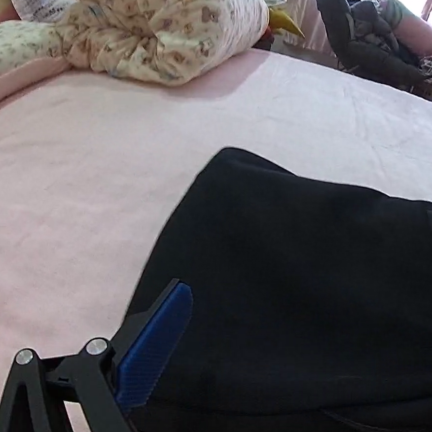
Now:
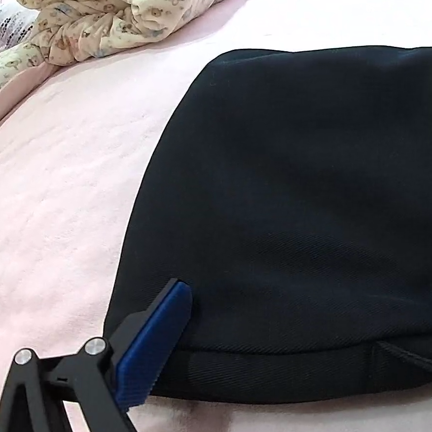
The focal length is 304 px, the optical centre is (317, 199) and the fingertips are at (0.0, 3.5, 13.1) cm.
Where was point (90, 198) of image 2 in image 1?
[90, 247]
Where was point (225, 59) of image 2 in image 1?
[238, 159]
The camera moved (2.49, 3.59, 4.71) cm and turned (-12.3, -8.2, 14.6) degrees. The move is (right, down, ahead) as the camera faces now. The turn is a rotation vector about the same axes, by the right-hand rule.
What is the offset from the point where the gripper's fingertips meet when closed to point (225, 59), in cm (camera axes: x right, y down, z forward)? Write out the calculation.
Match in image 1: (238, 159)
Lens distortion: too large to triangulate
Depth ≈ 21.8 cm
Right of the camera ≈ -7.4 cm
Down from the camera ≈ -11.2 cm
From the fingertips = (right, down, depth) - fingertips = (-7.4, -11.2, 21.8) - (0.0, 3.5, 13.1) = (-7.4, -14.7, 8.7) cm
Is that point where the fingertips would close? no
